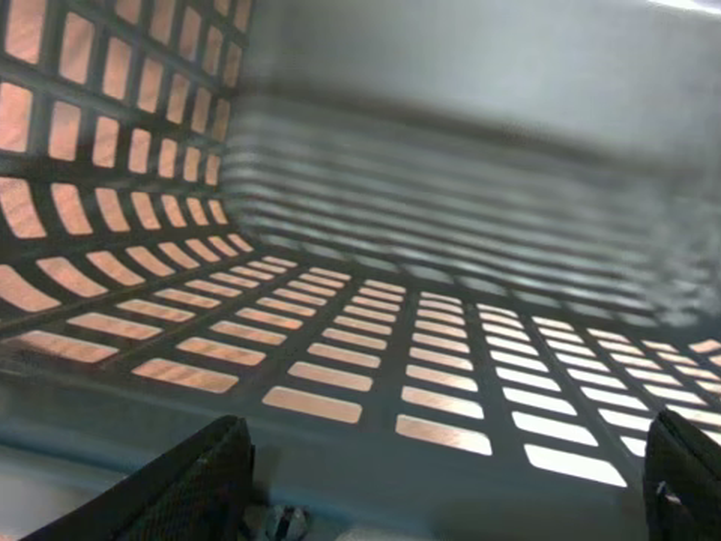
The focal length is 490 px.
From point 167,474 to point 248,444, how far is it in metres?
0.017

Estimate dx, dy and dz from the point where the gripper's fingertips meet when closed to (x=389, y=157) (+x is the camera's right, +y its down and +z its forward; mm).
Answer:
(12, -110, 234)

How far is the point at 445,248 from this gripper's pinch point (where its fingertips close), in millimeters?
242

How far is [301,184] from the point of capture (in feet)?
1.104

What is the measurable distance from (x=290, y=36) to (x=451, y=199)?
0.502 feet

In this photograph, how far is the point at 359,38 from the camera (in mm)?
326

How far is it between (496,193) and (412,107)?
0.080 metres

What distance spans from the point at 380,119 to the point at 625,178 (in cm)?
16.9

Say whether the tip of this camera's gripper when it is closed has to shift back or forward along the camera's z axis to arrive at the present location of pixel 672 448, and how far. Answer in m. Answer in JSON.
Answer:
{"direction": "back", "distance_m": 0.023}

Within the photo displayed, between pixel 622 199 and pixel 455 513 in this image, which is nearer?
pixel 455 513

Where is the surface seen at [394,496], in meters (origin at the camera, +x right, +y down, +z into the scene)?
(0.007, 0.045, 0.097)

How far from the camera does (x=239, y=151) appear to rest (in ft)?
1.109

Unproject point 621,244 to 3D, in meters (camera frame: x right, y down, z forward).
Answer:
(0.175, -0.018, 0.312)

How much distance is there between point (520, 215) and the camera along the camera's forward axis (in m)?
0.320

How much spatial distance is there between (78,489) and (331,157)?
0.863ft

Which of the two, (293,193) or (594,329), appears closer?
(594,329)

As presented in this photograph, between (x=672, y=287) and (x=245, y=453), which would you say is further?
(x=672, y=287)

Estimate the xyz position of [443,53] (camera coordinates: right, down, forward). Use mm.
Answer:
(56, -144, 319)

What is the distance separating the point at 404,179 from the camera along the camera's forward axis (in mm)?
328

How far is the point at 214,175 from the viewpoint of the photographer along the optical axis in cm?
32.6

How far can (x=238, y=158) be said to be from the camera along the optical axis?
13.31 inches

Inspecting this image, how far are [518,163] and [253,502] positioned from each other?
0.930 ft

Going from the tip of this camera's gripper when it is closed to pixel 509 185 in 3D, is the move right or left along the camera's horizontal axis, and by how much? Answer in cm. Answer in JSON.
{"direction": "right", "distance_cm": 9.2}

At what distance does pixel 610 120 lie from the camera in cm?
30.8

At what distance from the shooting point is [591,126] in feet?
1.018
